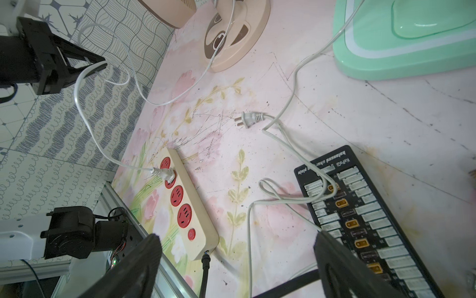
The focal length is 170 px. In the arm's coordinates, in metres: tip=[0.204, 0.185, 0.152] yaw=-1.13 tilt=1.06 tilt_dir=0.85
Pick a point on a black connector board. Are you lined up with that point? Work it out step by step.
Black connector board: pixel (354, 215)
Where the gripper would land if it went straight down: (305, 238)
Gap right in the image ≈ 0.056 m
Gap up in the image ≈ 0.020 m
Image right, in the arm's axes = (cos(yaw), sin(yaw)) = (cos(-1.13), sin(-1.13)) = (0.427, -0.904)
Image up, in the arm's axes = (-sin(yaw), cos(yaw)) = (0.904, 0.427)
Move = gap right * image right + gap up * image up = 0.056 * (0.427, -0.904) + 0.020 * (0.904, 0.427) = (0.042, -0.042) m
New position = tip + move = (0.204, 0.185) + (0.042, -0.042) = (0.246, 0.143) m
Length of the move = sqrt(0.042^2 + (-0.042)^2) = 0.059 m
Lined up (within 0.02 m)? 0.059 >= 0.02, so no
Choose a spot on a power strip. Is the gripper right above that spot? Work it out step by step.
Power strip: pixel (199, 234)
Where the gripper would land if it went straight down: (305, 238)
Gap right in the image ≈ -0.153 m
Gap up in the image ≈ 0.003 m
Image right, in the arm's axes = (cos(yaw), sin(yaw)) = (cos(-1.13), sin(-1.13)) = (0.427, -0.904)
Image up, in the arm's axes = (-sin(yaw), cos(yaw)) = (0.904, 0.427)
Move = gap right * image right + gap up * image up = -0.153 * (0.427, -0.904) + 0.003 * (0.904, 0.427) = (-0.063, 0.140) m
New position = tip + move = (0.204, 0.185) + (-0.063, 0.140) = (0.141, 0.325) m
Length of the move = sqrt((-0.063)^2 + 0.140^2) = 0.154 m
Lined up (within 0.02 m)? 0.154 >= 0.02, so no
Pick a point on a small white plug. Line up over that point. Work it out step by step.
Small white plug: pixel (248, 118)
Where the gripper would land if it went straight down: (305, 238)
Gap right in the image ≈ -0.059 m
Gap up in the image ≈ 0.170 m
Image right, in the arm's axes = (cos(yaw), sin(yaw)) = (cos(-1.13), sin(-1.13)) = (0.427, -0.904)
Image up, in the arm's axes = (-sin(yaw), cos(yaw)) = (0.904, 0.427)
Move = gap right * image right + gap up * image up = -0.059 * (0.427, -0.904) + 0.170 * (0.904, 0.427) = (0.128, 0.126) m
New position = tip + move = (0.204, 0.185) + (0.128, 0.126) = (0.332, 0.311) m
Length of the move = sqrt(0.128^2 + 0.126^2) = 0.180 m
Lined up already (within 0.02 m)? 0.180 >= 0.02, so no
